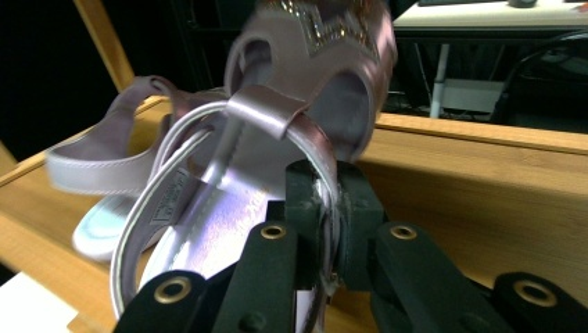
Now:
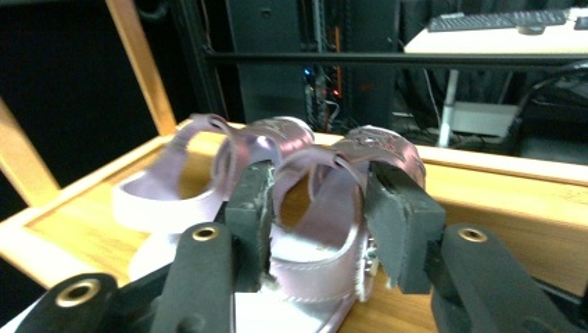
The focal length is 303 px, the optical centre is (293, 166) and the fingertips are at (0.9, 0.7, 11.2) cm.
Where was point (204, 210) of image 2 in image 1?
[138, 170]
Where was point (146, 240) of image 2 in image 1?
[92, 207]
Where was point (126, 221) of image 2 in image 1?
[64, 184]
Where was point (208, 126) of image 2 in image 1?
[150, 89]
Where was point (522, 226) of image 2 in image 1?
[470, 188]
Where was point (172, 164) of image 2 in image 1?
[119, 129]
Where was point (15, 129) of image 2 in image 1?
out of view
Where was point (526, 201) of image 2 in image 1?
[479, 165]
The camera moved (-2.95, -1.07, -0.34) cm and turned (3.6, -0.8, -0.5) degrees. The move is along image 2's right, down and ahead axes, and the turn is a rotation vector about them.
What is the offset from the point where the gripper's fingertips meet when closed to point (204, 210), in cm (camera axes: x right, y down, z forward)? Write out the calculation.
In image 1: (138, 170)
Lens distortion: small
With the camera's turn undone = (138, 170) rotated by (-3.6, 0.8, 0.5) degrees = (143, 188)
Parallax in x = 143 - 204 = -61 px
Pixels from centre = 143 - 293 = -150 px
Depth = (focal length × move right - pixels from centre × move ahead) / parallax = (303 × (-2.95) - (-150) × (-0.34)) / (-61) = (-893.85 - 51) / (-61) = -944.85 / (-61) = 15.5 cm
Right of the camera = (x - centre x) × depth / focal length = (204 - 293) × 15.5 / 303 = -4.6 cm
Down from the camera = (y - centre y) × depth / focal length = (210 - 166) × 15.5 / 303 = 2.3 cm
Offset = (right, down, depth) - fingertips = (-4.6, 2.3, 15.5) - (0.9, 0.7, 11.2) = (-5.5, 1.6, 4.3) cm
Is that point where the fingertips would close? no
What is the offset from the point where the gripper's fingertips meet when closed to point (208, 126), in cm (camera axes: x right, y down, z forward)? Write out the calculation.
In image 1: (150, 89)
Lens distortion: small
With the camera's turn undone = (150, 89) rotated by (-3.6, 0.8, 0.5) degrees = (158, 108)
Parallax in x = 158 - 208 = -50 px
Pixels from centre = 158 - 293 = -135 px
Depth = (focal length × move right - pixels from centre × move ahead) / parallax = (303 × (-2.95) - (-135) × (-0.34)) / (-50) = (-893.85 - 45.9) / (-50) = -939.75 / (-50) = 18.8 cm
Right of the camera = (x - centre x) × depth / focal length = (208 - 293) × 18.8 / 303 = -5.3 cm
Down from the camera = (y - centre y) × depth / focal length = (126 - 166) × 18.8 / 303 = -2.5 cm
Offset = (right, down, depth) - fingertips = (-5.3, -2.5, 18.8) - (0.9, 0.7, 11.2) = (-6.2, -3.2, 7.6) cm
Is that point where the fingertips would close? no
